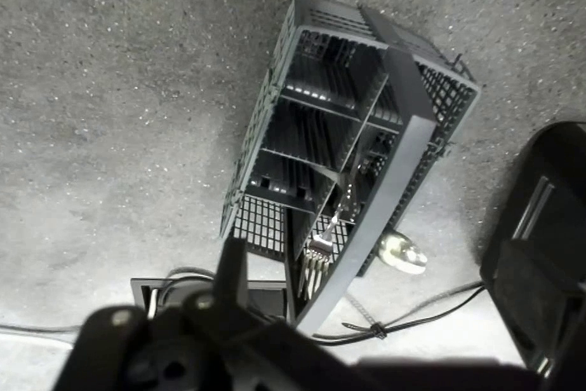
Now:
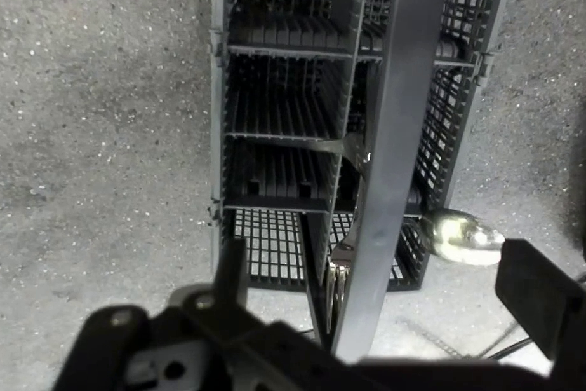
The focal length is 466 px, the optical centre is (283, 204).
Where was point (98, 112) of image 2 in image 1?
[149, 86]
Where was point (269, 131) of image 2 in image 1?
[290, 153]
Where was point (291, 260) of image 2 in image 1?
[276, 236]
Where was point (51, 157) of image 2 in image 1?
[100, 110]
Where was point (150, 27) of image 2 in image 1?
[210, 35]
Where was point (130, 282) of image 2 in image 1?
[136, 216]
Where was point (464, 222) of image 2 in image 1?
[403, 241]
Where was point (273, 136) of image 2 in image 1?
[292, 157]
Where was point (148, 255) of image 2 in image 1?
[157, 200]
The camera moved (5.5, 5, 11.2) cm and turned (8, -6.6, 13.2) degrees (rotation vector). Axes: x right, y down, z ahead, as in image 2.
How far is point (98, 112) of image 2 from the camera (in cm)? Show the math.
In image 1: (149, 86)
Lens distortion: small
With the camera's turn undone = (149, 86) rotated by (-8, 6.6, -13.2) degrees = (192, 181)
Disparity in x = 192 − 98 = 94 px
Pixels from centre = 192 − 283 = -91 px
Depth = (focal length × move right − pixels from centre × move ahead) ÷ disparity = (466 × 5.5 − (-91) × 11.2) ÷ 94 = (2563 − (-1019.2)) ÷ 94 = 3582.2 ÷ 94 = 38.1 cm
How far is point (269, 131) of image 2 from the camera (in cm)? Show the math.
In image 1: (290, 153)
Lens distortion: small
With the camera's turn undone = (290, 153) rotated by (-8, 6.6, -13.2) degrees = (339, 211)
Disparity in y = 211 − 131 = 80 px
Pixels from centre = 211 − 204 = 7 px
Depth = (focal length × move down − pixels from centre × move ahead) ÷ disparity = (466 × 5 − 7 × 11.2) ÷ 80 = (2330 − 78.4) ÷ 80 = 2251.6 ÷ 80 = 28.1 cm
